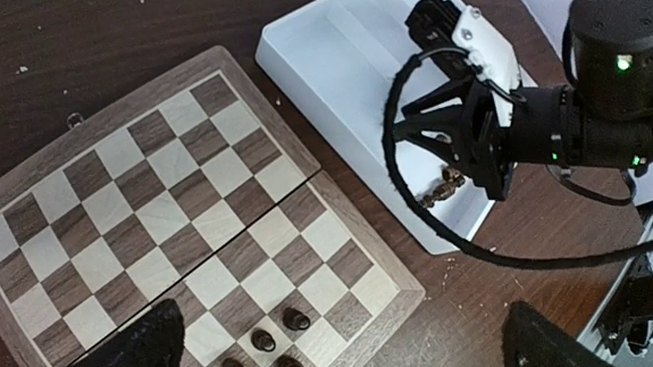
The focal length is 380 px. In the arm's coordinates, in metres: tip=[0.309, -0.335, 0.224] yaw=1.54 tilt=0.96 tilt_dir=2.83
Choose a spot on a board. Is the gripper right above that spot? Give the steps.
Board: at (185, 197)
Spot straight below the gripper: (246, 315)
Offset right in the picture ~ -0.053 m
Offset up in the picture ~ 0.081 m
Picture right, in the arm's axes = (cos(yaw), sin(yaw)) = (cos(1.54), sin(1.54)) = (0.031, 1.000)
Picture up, in the arm's axes = (-sin(yaw), cos(yaw)) = (-1.000, 0.031)
Move = offset right * picture right + offset up * picture up = -0.053 * (0.031, 1.000) + 0.081 * (-1.000, 0.031) = (-0.083, -0.050) m
Target = tip + move = (0.309, -0.335) + (-0.083, -0.050) = (0.226, -0.385) m
Length of the move = sqrt((-0.083)**2 + (-0.050)**2) = 0.097 m
Lined up (within 0.02 m)? 0.097 >= 0.02, so no
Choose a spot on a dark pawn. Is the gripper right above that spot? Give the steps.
Dark pawn: at (293, 319)
Spot straight below the gripper: (246, 315)
Offset right in the picture ~ 0.031 m
Offset up in the picture ~ -0.001 m
Picture right, in the arm's axes = (cos(yaw), sin(yaw)) = (cos(1.54), sin(1.54)) = (0.031, 1.000)
Picture up, in the arm's axes = (-sin(yaw), cos(yaw)) = (-1.000, 0.031)
Move = offset right * picture right + offset up * picture up = 0.031 * (0.031, 1.000) + (-0.001) * (-1.000, 0.031) = (0.002, 0.031) m
Target = tip + move = (0.309, -0.335) + (0.002, 0.031) = (0.311, -0.304) m
Length of the move = sqrt(0.002**2 + 0.031**2) = 0.031 m
Lined up (within 0.02 m)? 0.031 >= 0.02, so no
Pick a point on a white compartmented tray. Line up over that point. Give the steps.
White compartmented tray: at (334, 55)
Spot straight below the gripper: (246, 315)
Offset right in the picture ~ 0.067 m
Offset up in the picture ~ 0.258 m
Picture right, in the arm's axes = (cos(yaw), sin(yaw)) = (cos(1.54), sin(1.54)) = (0.031, 1.000)
Picture up, in the arm's axes = (-sin(yaw), cos(yaw)) = (-1.000, 0.031)
Move = offset right * picture right + offset up * picture up = 0.067 * (0.031, 1.000) + 0.258 * (-1.000, 0.031) = (-0.256, 0.075) m
Target = tip + move = (0.309, -0.335) + (-0.256, 0.075) = (0.053, -0.260) m
Length of the move = sqrt((-0.256)**2 + 0.075**2) = 0.267 m
Lined up before the move (within 0.02 m)? 0.267 >= 0.02, so no
